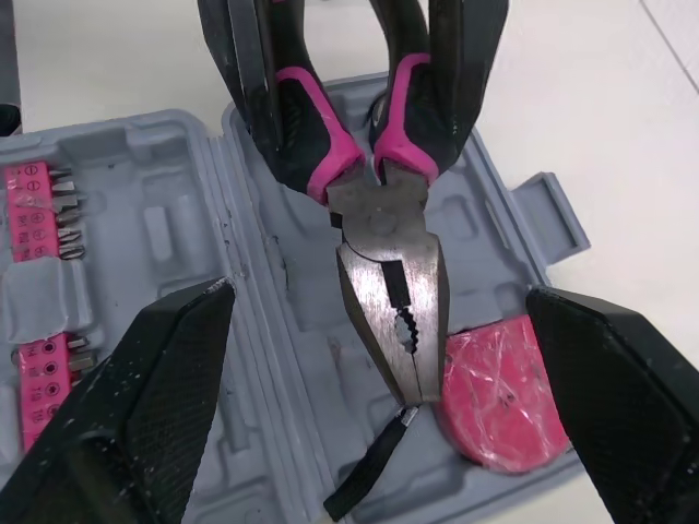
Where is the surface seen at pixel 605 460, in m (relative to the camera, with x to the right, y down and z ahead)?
(0.044, 0.033, 0.071)

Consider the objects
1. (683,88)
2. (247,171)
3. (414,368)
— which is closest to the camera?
(414,368)

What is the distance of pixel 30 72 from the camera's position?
213mm

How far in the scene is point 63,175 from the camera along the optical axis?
0.187 m

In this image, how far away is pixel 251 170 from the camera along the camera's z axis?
0.202 m

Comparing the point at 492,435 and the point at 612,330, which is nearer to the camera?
the point at 612,330

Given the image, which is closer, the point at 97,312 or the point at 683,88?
the point at 97,312

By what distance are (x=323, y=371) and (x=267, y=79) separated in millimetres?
115

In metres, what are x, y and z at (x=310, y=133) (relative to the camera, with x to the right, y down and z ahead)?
(-0.010, -0.035, 0.112)

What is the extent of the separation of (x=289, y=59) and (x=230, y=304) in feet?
0.236

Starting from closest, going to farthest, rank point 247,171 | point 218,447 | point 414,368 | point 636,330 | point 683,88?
1. point 636,330
2. point 414,368
3. point 218,447
4. point 247,171
5. point 683,88

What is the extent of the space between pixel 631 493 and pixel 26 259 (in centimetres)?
20.3

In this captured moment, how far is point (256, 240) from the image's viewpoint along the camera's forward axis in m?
0.182

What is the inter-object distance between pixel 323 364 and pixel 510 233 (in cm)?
10.8

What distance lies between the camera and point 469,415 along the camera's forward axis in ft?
0.538

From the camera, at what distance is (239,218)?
184 millimetres

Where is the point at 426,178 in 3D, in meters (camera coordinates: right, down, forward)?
(0.020, -0.023, 0.114)

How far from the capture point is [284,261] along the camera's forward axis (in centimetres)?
19.0

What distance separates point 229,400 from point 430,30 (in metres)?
0.142

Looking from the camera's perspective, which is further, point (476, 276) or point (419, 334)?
point (476, 276)

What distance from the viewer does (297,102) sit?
11.5 cm

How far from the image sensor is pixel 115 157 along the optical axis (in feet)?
0.642

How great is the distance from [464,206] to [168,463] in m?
0.180
